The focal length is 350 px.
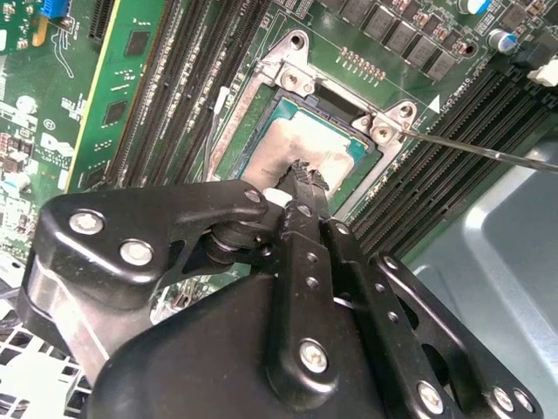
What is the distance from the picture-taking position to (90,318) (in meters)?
0.061

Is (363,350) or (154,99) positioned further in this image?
(154,99)

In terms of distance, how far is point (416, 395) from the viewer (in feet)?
0.210

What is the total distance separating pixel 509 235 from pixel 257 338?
0.143 m

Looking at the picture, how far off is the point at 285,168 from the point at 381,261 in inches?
2.61

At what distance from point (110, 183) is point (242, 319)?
130mm

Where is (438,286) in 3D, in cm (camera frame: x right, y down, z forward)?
(8.3, 4.1, 17.8)

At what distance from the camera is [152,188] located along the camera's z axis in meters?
0.090

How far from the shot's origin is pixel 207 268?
0.105 m

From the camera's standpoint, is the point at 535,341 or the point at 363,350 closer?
the point at 363,350

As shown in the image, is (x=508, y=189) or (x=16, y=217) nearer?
(x=508, y=189)

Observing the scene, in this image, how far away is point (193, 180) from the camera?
0.174 meters

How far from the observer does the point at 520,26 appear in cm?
13.1

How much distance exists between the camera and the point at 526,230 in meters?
0.152

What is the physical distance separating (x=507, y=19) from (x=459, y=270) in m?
0.110

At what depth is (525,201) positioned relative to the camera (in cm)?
15.8

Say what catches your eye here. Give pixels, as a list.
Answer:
- thin wire lever (489, 150)

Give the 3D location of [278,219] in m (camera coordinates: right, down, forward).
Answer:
(0.000, 0.004, 0.119)
